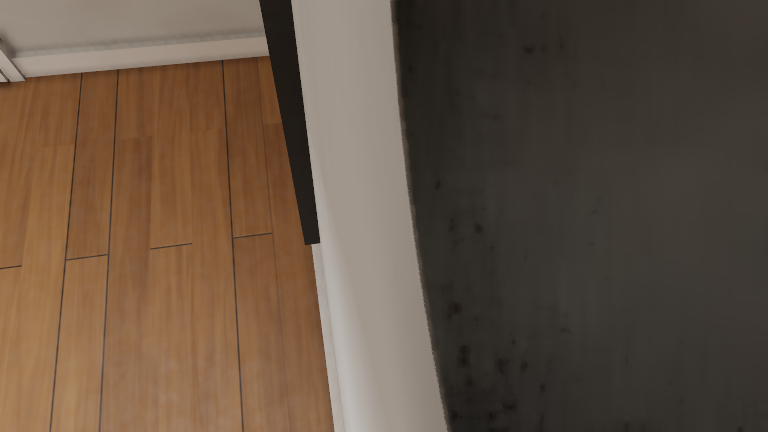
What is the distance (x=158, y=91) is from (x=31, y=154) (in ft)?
1.573

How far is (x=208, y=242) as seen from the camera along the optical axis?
177.4 cm

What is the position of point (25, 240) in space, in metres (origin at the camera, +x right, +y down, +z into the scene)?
(-1.152, 0.079, 1.742)

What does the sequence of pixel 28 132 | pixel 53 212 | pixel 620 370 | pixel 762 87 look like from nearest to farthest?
pixel 762 87 < pixel 620 370 < pixel 53 212 < pixel 28 132

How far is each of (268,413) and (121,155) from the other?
1.036 m

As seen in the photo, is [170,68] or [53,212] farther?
[170,68]

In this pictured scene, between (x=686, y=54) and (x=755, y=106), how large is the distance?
0.072 ft

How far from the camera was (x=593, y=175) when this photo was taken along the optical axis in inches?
6.38

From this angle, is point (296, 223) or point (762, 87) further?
point (296, 223)

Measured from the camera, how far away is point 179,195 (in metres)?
1.844

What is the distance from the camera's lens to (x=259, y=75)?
2.092 metres

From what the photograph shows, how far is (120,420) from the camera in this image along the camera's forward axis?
1.522m

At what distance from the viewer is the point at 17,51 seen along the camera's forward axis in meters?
1.950

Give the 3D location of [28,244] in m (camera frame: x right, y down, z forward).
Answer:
(-1.139, 0.091, 1.736)

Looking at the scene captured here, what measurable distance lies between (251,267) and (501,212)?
158.2cm

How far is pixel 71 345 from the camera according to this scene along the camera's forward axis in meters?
1.605

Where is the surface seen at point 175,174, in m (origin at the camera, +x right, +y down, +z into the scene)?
(-0.723, -0.144, 1.879)

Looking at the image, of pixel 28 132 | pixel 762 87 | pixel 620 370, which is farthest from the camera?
pixel 28 132

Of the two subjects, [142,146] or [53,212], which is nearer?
[53,212]

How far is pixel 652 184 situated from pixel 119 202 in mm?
1937

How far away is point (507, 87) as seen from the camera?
0.220m

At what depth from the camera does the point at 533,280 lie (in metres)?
0.219

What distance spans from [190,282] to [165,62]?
0.908 metres
